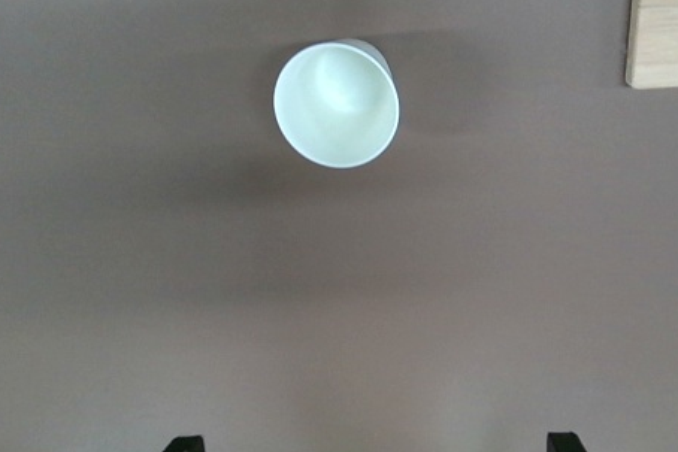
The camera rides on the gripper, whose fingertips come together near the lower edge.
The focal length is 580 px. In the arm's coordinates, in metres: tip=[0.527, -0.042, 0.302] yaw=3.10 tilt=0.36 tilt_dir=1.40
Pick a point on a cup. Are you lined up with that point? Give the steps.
Cup: at (338, 105)
Where the gripper would land: (413, 127)
Offset right in the picture ≈ -0.055 m
Offset up in the picture ≈ 0.019 m
Picture right, in the arm's axes = (cos(yaw), sin(yaw)) = (cos(3.10), sin(3.10)) = (-0.999, 0.042)
Picture up, in the arm's axes = (-sin(yaw), cos(yaw)) = (-0.042, -0.999)
Move = offset right · picture right + offset up · picture up = -0.055 · (-0.999, 0.042) + 0.019 · (-0.042, -0.999) = (0.054, -0.021) m
New position = tip + move = (0.527, -0.042) + (0.054, -0.021) = (0.581, -0.063) m
Length of the move = √(0.054² + (-0.021)²) = 0.058 m
Lined up (within 0.02 m)? 0.058 ≥ 0.02, so no
